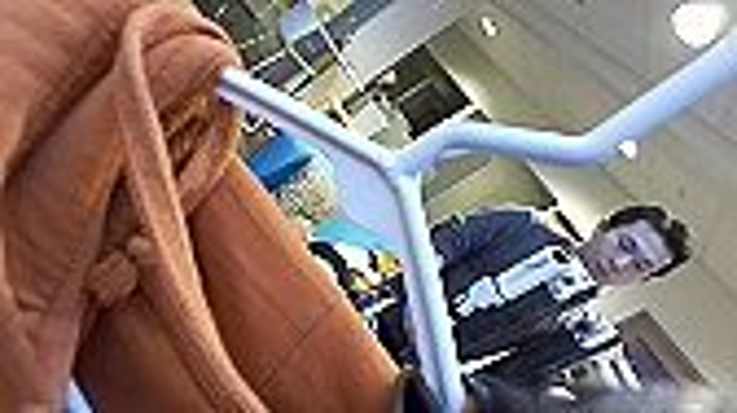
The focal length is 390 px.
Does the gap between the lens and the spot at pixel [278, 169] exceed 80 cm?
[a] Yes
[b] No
a
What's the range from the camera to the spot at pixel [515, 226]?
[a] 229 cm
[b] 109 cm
b
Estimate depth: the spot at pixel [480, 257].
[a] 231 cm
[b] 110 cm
b
